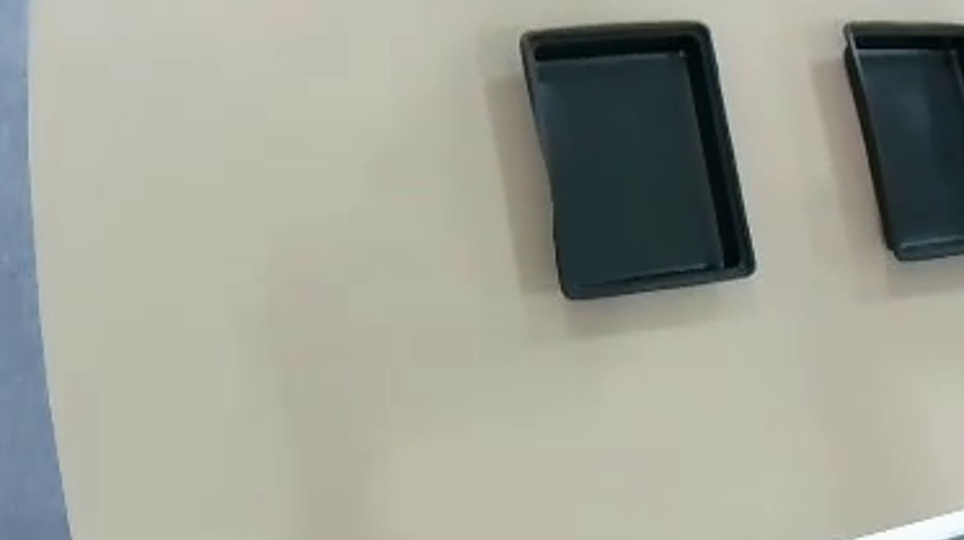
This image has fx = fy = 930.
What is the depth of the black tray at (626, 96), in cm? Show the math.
True span: about 12.8 cm
Edges: (549, 169), (727, 139)
Span in pixels = sqrt((727 - 549)^2 + (169 - 139)^2) = 181 px
Depth = focal length * true span / span in pixels = 930 * 12.8 / 181 = 65.8 cm
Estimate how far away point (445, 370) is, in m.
0.61
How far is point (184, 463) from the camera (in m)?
0.58
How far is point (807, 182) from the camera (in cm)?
66.6
